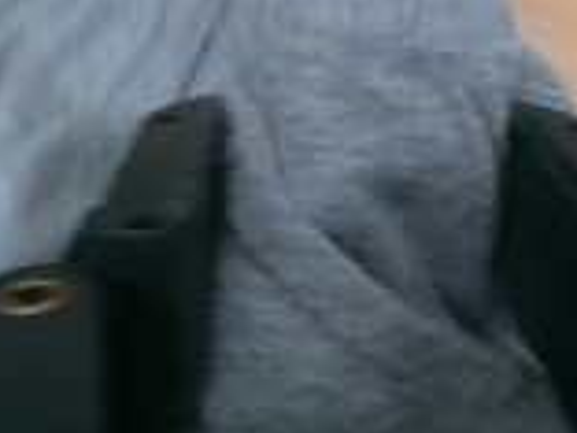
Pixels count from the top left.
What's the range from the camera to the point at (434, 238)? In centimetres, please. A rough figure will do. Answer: roughly 10 cm
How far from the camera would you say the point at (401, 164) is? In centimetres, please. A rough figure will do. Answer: roughly 10 cm
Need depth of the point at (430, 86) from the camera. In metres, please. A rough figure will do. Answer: roughly 0.11 m
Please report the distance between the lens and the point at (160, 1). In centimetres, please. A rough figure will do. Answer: roughly 14 cm
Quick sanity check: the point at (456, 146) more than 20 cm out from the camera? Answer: no
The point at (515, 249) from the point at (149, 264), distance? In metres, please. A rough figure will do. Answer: roughly 0.05 m
